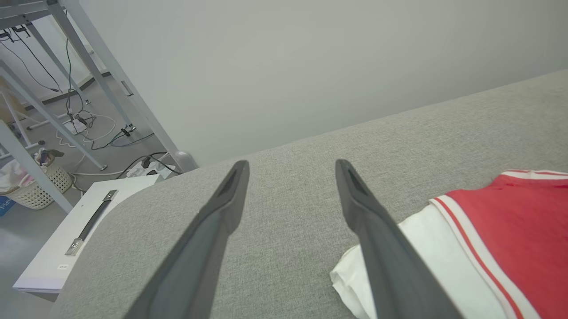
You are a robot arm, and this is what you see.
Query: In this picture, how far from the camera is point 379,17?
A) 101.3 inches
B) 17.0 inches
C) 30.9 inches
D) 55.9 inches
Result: B
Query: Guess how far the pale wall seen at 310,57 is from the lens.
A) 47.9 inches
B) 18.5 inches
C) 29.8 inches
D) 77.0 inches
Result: B
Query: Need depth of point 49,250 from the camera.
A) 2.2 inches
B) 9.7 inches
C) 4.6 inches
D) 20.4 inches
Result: D
